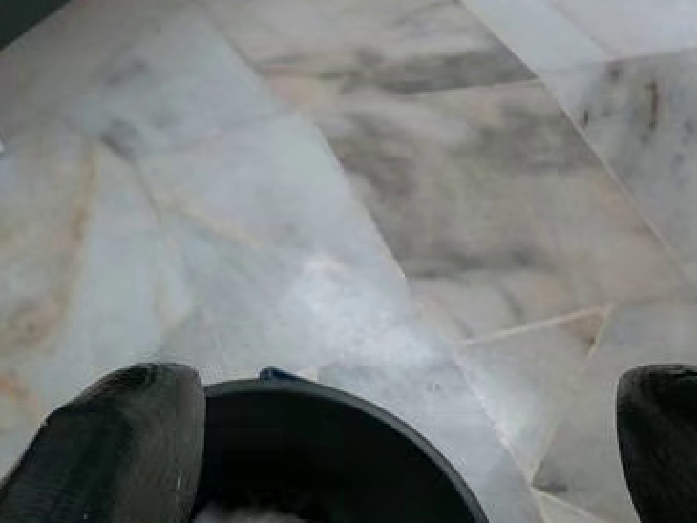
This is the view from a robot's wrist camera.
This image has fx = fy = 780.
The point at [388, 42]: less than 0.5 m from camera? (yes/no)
No
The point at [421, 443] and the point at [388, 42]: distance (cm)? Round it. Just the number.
68
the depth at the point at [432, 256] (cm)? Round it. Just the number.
89
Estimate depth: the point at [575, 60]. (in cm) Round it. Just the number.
107
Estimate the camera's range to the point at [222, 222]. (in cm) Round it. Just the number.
88
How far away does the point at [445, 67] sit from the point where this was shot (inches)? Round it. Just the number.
41
